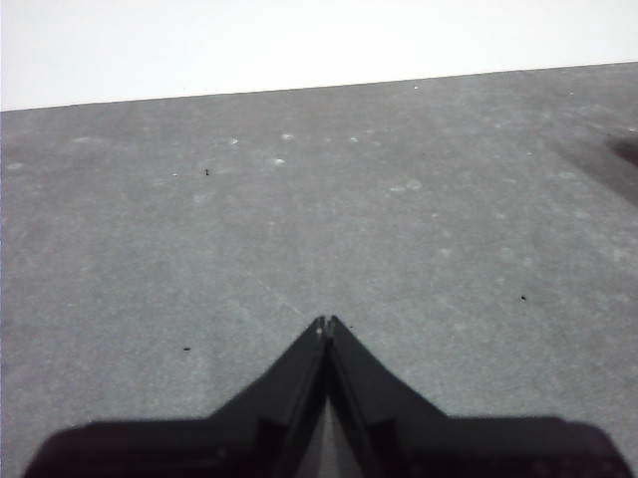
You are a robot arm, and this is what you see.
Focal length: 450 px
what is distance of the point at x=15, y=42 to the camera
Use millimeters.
approximately 617 millimeters
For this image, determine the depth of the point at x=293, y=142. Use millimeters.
approximately 538 millimeters
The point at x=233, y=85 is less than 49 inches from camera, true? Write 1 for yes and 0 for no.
1
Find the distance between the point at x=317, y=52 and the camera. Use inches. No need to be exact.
approximately 28 inches
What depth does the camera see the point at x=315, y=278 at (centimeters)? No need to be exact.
approximately 33 centimeters
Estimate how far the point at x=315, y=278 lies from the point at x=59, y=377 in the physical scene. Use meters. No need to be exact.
approximately 0.17 meters
